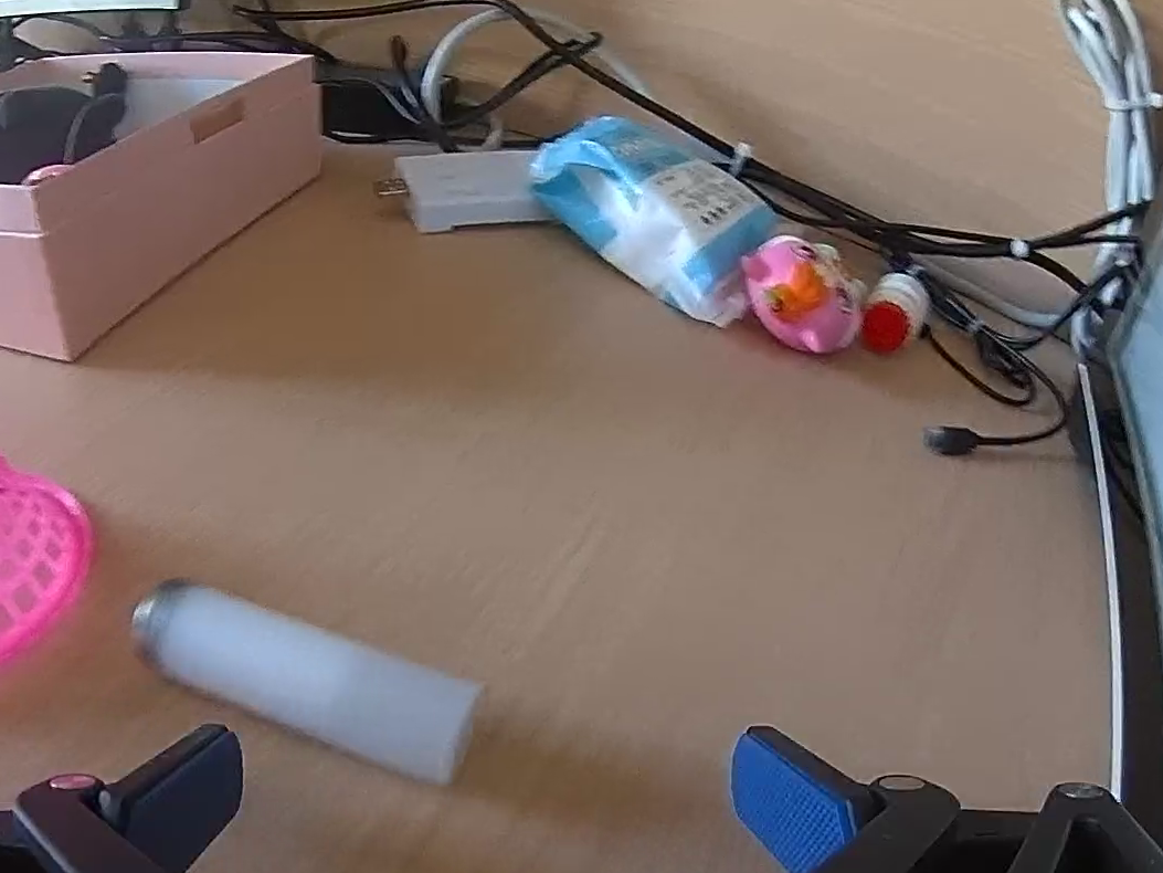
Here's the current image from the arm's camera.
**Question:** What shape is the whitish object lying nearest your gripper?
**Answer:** It is a long cylinder.

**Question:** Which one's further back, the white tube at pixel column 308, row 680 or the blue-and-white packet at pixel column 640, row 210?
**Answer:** the blue-and-white packet

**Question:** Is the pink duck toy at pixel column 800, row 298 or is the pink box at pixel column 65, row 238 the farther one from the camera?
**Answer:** the pink duck toy

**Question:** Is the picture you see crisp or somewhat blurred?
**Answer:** Somewhat blurred

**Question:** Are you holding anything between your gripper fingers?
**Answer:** No, my gripper fingers are apart and not holding anything.

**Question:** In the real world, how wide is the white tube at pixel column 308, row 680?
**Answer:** 2.2 cm

